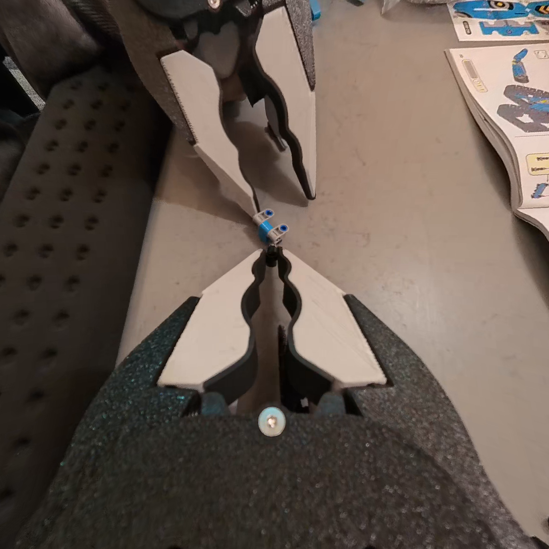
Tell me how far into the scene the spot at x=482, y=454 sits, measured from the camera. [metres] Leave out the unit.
0.133
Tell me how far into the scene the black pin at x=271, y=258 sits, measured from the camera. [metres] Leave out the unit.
0.149
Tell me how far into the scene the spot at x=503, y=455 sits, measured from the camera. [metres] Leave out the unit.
0.132
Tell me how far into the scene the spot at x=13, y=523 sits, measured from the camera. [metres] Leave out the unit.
0.109
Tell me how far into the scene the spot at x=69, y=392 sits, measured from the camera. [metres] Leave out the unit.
0.128
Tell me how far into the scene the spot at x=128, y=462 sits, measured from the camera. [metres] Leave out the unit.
0.045
